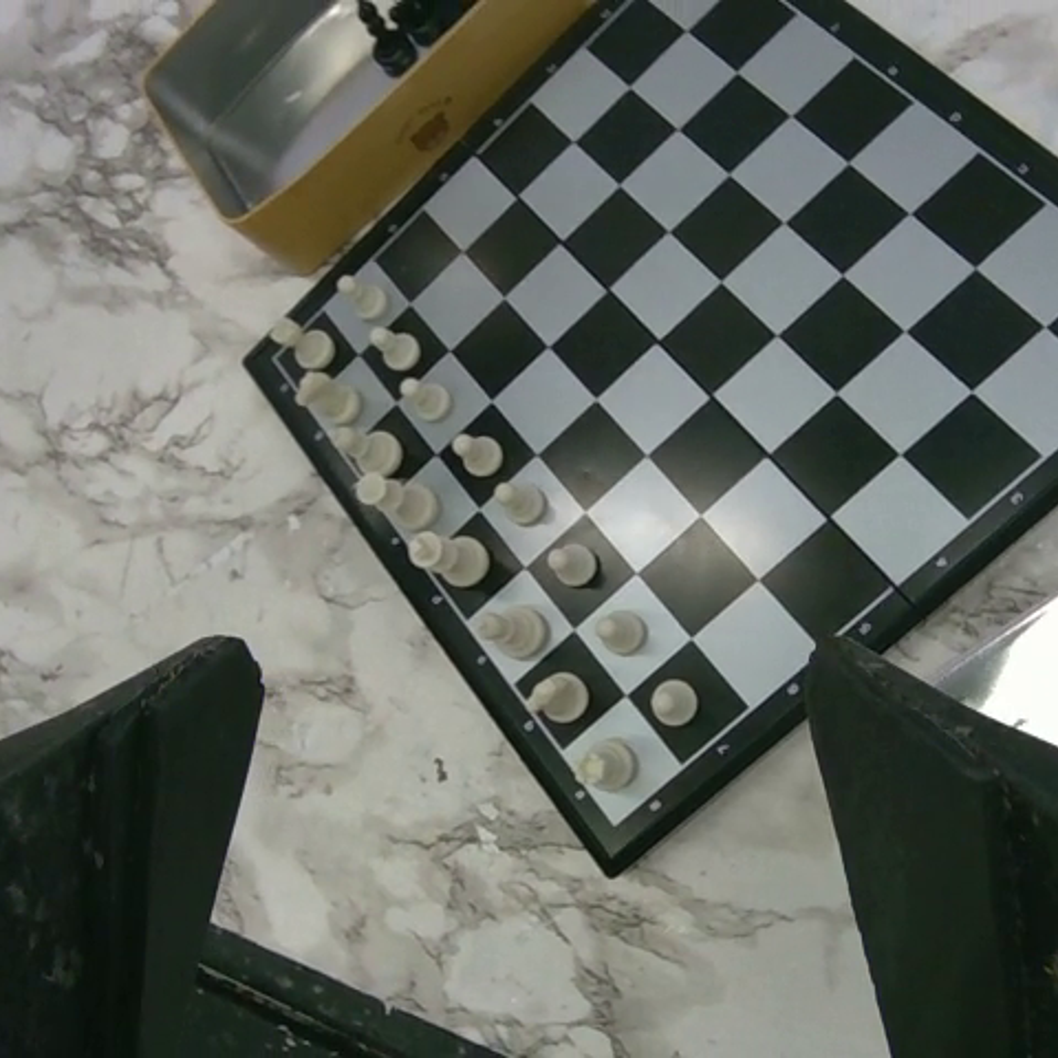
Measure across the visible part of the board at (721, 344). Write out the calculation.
Actual span ≈ 28.1 cm
Endpoints: (415, 606), (992, 114)
Span in pixels = √((992 - 415)² + (606 - 114)²) = 758 px
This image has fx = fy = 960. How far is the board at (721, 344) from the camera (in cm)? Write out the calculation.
Depth = focal length · actual span / span in pixels = 960 · 28.1 / 758 = 35.6 cm
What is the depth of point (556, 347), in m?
0.383
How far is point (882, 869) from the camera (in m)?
0.113
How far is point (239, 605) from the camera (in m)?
0.435
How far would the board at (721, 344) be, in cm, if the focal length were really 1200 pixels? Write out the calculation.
Depth = focal length · actual span / span in pixels = 1200 · 28.1 / 758 = 44.5 cm
